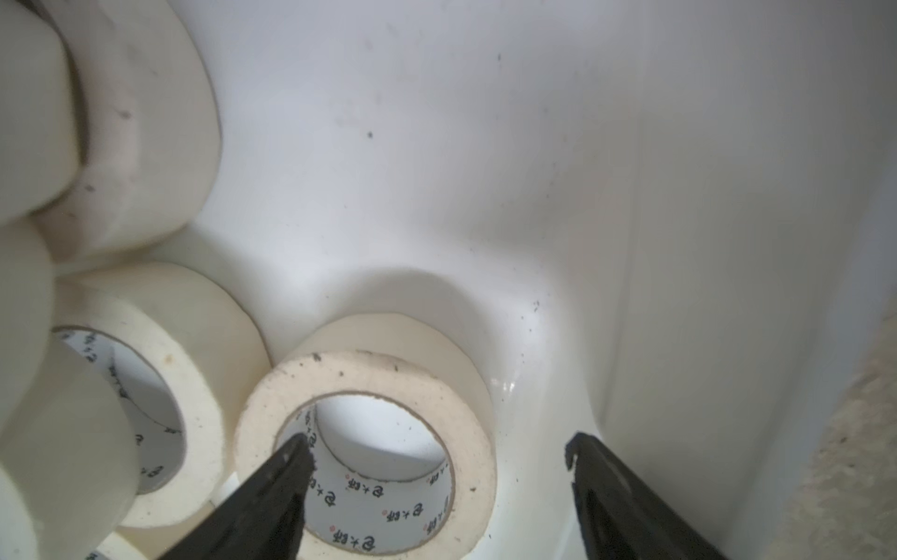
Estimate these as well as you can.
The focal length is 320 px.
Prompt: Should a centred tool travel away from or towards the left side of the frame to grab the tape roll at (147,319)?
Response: towards

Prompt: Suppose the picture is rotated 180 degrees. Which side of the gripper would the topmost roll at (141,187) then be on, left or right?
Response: right

